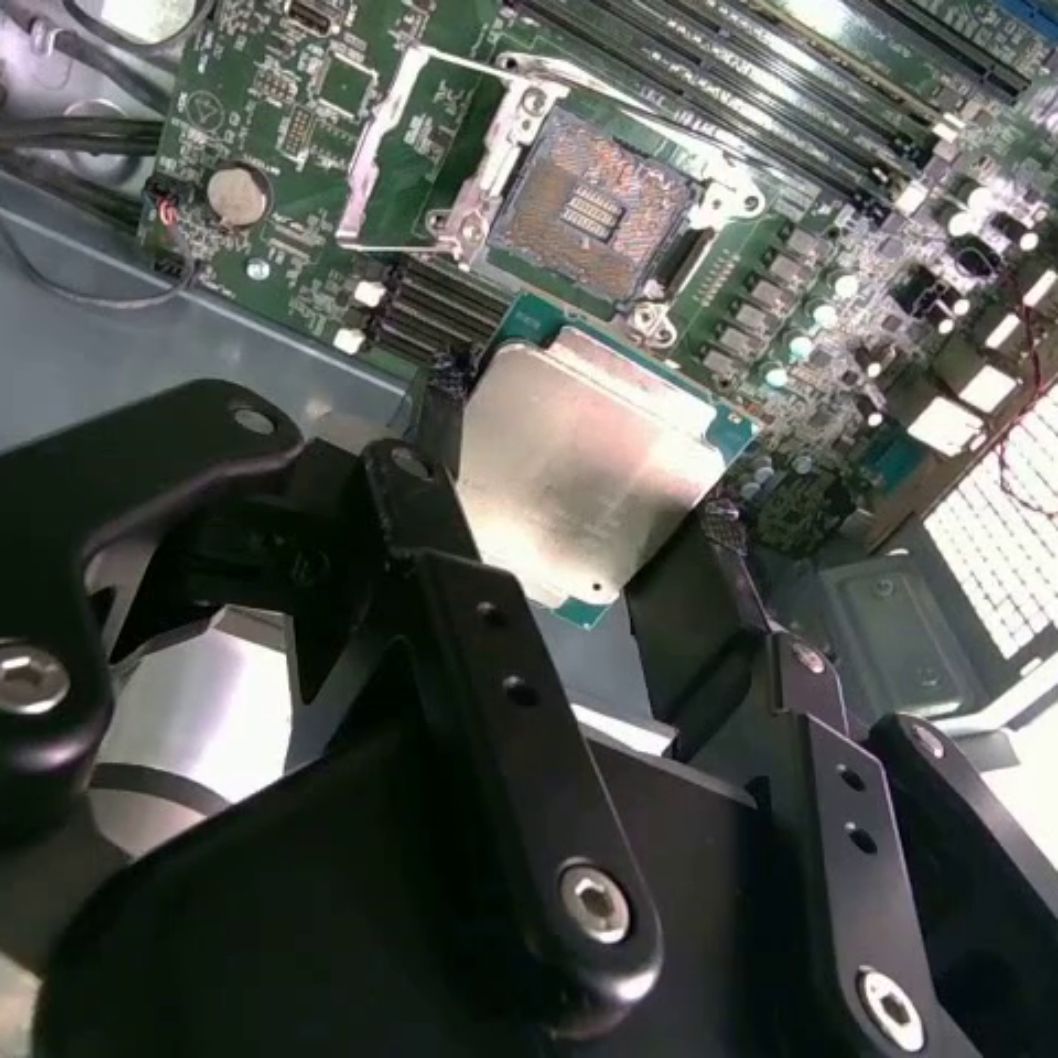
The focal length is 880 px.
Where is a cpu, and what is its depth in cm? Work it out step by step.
Pixel: (580, 468)
Opposite edges: (479, 385), (667, 539)
Span in the image = sqrt((667 - 479)^2 + (539 - 385)^2) = 243 px
True span: about 4.1 cm
Depth = focal length * true span / span in the image = 880 * 4.1 / 243 = 14.8 cm
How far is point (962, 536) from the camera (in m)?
0.312
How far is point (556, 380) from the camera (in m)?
0.141
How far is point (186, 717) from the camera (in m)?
0.400
